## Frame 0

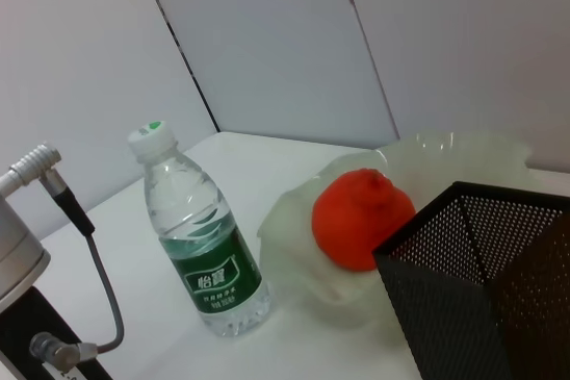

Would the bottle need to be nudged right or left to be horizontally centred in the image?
right

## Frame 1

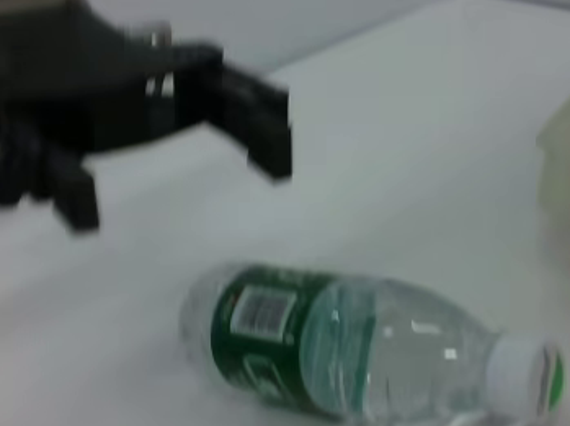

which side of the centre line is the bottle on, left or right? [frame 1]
right

